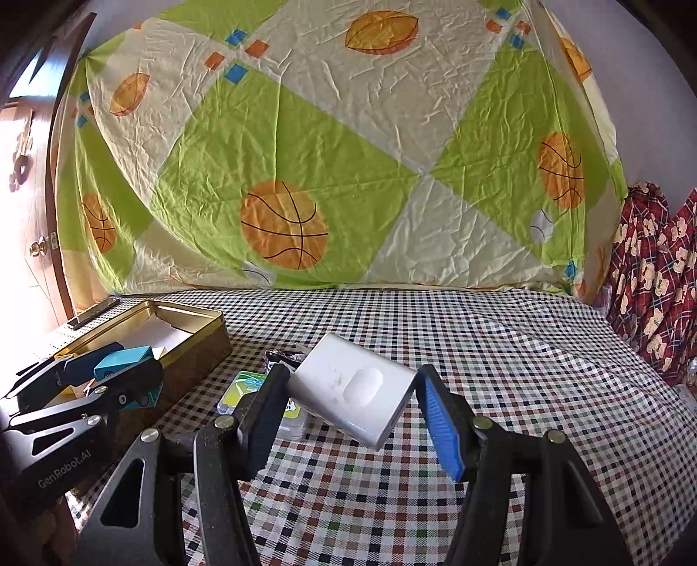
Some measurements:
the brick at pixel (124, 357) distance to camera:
118 millimeters
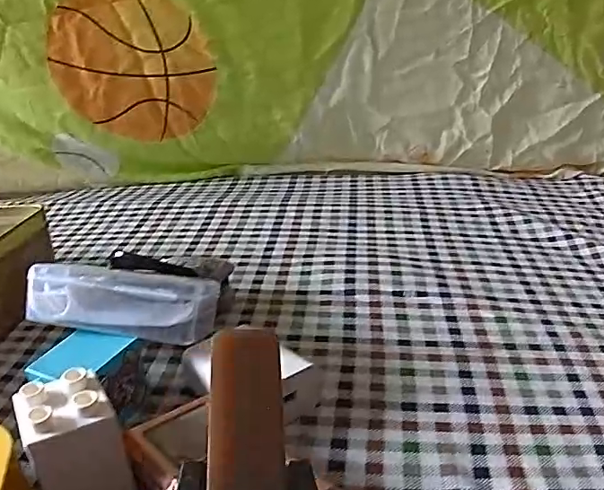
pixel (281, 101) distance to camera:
479 millimeters
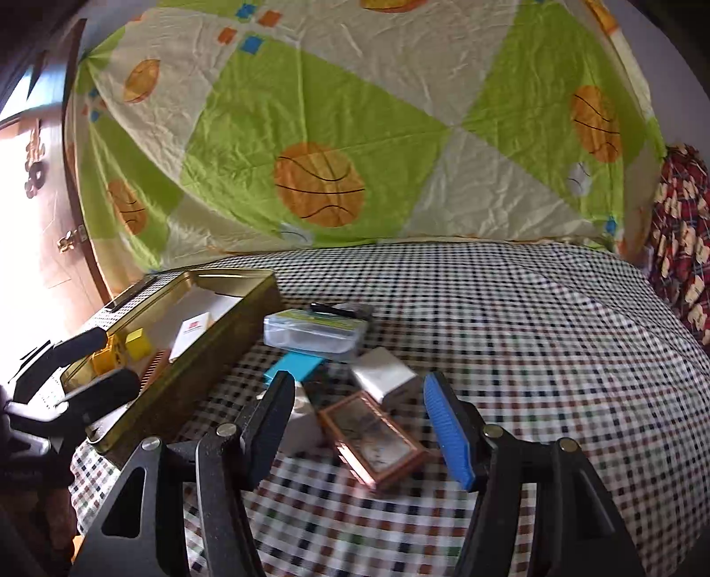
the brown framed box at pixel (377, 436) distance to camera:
154 millimeters
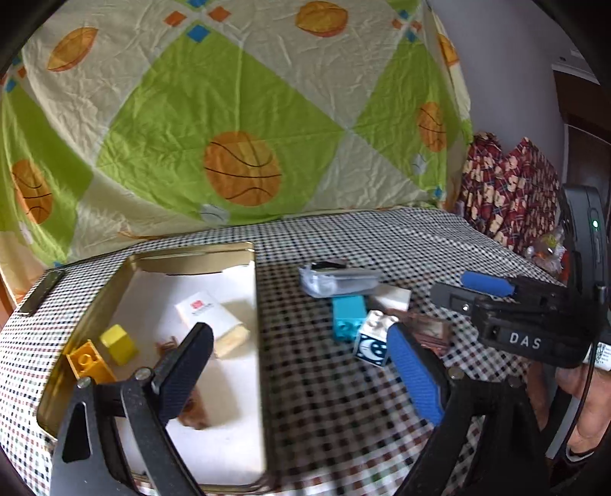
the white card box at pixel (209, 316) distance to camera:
208 millimeters
